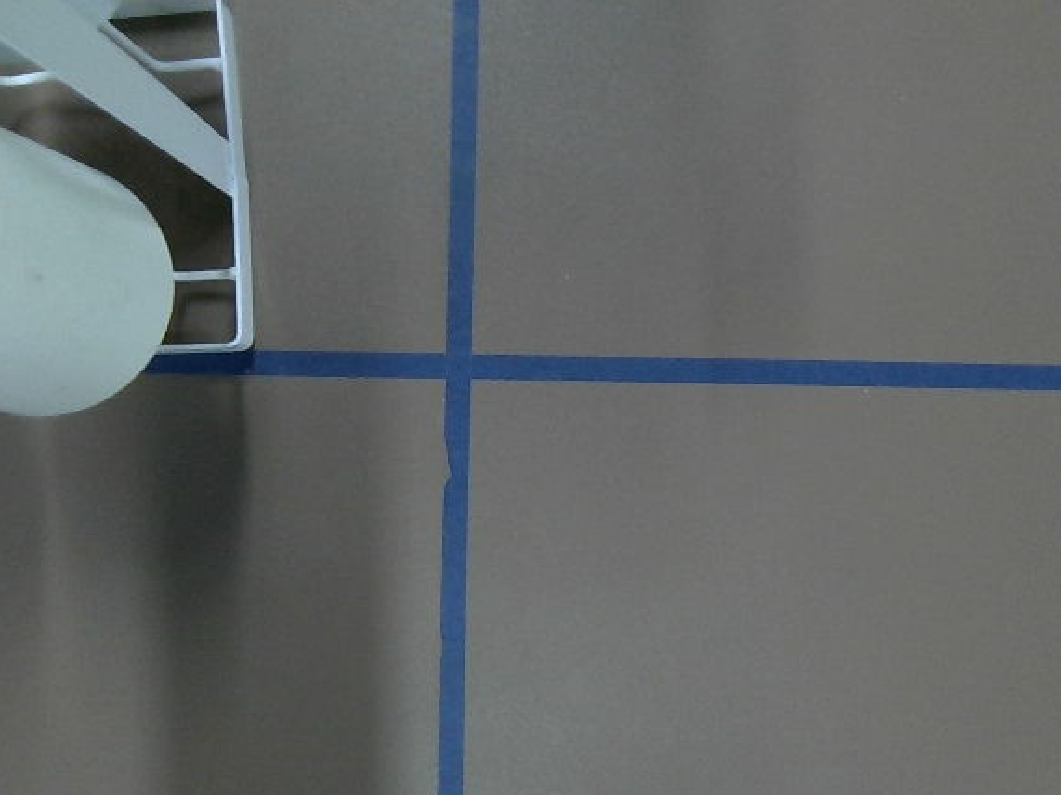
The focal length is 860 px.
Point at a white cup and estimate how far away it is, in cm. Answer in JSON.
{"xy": [60, 259], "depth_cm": 20.0}
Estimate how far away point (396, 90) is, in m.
0.329
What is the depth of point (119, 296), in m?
0.227
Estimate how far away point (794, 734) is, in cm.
34.1
